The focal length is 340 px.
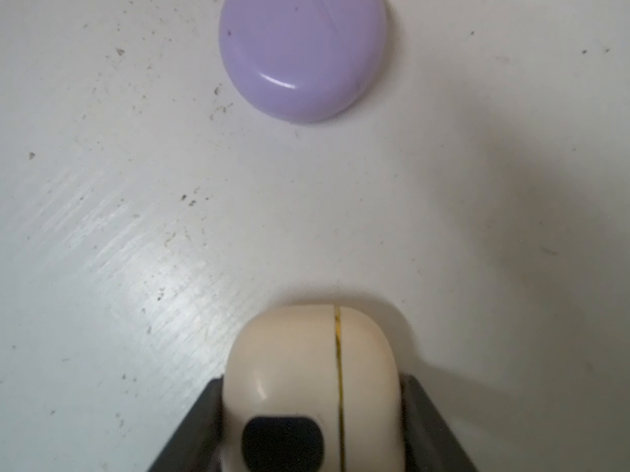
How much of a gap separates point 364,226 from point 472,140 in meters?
0.042

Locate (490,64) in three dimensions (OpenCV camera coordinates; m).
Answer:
(0.056, -0.052, 0.106)

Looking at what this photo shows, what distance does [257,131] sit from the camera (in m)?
0.108

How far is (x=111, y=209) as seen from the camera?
0.109m

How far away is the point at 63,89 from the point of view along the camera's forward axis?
0.112 m

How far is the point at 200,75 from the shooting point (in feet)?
0.360

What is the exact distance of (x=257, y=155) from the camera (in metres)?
0.107

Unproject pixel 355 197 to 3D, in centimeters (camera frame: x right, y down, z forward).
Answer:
(1.3, -1.2, 10.5)

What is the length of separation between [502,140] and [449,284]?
4.5cm

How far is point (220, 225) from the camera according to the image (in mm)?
107

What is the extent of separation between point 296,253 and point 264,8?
6.6 centimetres

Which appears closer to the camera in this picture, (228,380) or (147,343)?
(228,380)

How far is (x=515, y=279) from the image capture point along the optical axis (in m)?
0.103

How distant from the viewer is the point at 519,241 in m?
0.103

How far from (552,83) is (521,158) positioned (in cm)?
2.5

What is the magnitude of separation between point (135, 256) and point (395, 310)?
8.2cm

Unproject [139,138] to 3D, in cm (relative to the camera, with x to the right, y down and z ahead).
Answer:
(-5.8, -3.0, 11.0)

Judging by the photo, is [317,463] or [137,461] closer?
[317,463]

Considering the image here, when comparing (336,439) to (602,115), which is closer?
(336,439)

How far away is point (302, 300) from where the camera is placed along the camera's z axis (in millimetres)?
105

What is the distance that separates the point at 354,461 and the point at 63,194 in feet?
0.370
